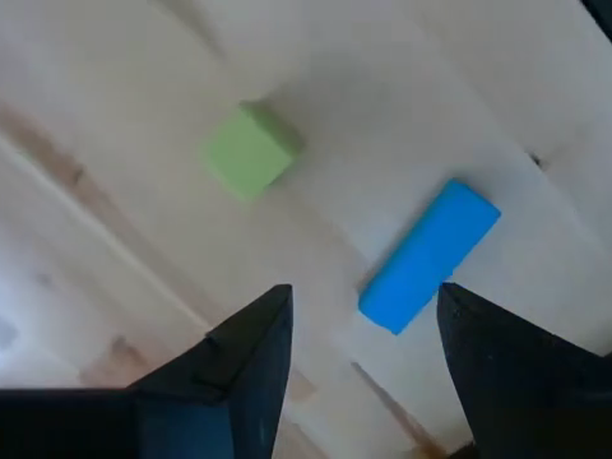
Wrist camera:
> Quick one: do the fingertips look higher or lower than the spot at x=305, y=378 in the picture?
higher
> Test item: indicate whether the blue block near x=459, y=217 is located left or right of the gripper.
right
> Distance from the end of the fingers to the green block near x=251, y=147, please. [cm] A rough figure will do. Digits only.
9
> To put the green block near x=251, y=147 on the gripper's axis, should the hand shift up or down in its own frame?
up
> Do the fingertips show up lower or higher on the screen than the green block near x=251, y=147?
lower
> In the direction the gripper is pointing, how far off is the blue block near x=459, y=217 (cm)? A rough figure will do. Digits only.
8
